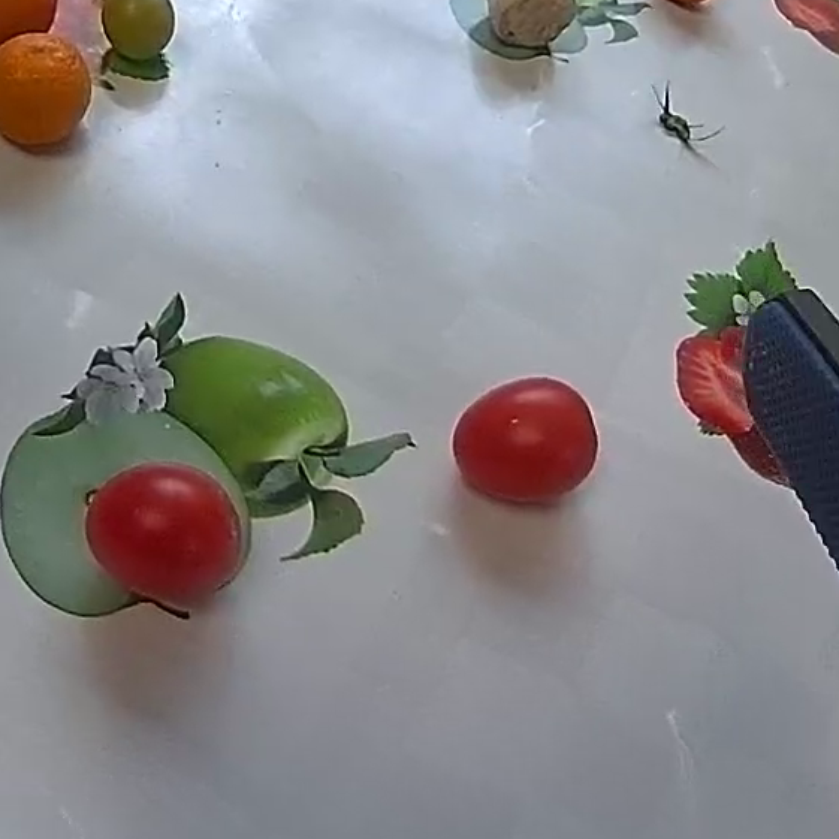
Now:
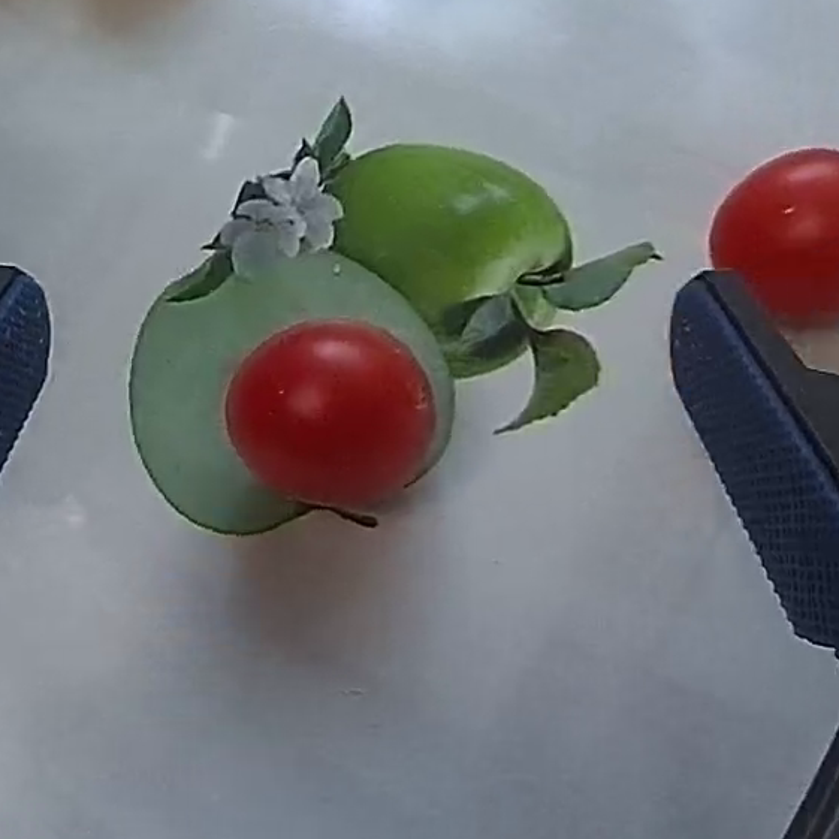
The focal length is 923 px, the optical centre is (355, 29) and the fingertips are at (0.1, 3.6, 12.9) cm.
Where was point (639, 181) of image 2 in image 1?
[405, 388]
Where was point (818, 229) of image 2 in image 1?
[537, 437]
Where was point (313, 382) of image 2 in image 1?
[154, 506]
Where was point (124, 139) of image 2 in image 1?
[1, 300]
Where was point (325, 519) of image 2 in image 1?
[151, 611]
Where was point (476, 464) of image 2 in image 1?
[266, 582]
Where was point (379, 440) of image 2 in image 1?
[203, 555]
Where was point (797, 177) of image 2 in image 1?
[525, 397]
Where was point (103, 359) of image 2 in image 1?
out of view
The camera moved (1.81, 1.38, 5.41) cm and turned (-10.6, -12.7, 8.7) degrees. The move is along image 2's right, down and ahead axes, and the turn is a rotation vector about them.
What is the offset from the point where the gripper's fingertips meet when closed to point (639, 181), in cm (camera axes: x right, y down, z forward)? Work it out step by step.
Match in image 1: (405, 388)
Lens distortion: too large to triangulate
Estimated depth ≈ 18.0 cm
Right of the camera ≈ 5.8 cm
Down from the camera ≈ 3.1 cm
Offset = (right, down, depth) − fingertips = (5.8, 3.1, 18.0) − (0.1, 3.6, 12.9) = (5.7, -0.5, 5.1) cm
Between the fingers? no
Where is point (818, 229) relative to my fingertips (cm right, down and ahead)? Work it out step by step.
Match in image 1: (537, 437)
Lens distortion: too large to triangulate
Estimated depth ≈ 14.1 cm
Right of the camera ≈ 7.9 cm
Down from the camera ≈ 3.4 cm
Offset = (right, down, depth) − fingertips = (7.9, 3.4, 14.1) − (0.1, 3.6, 12.9) = (7.8, -0.2, 1.2) cm
Between the fingers? no
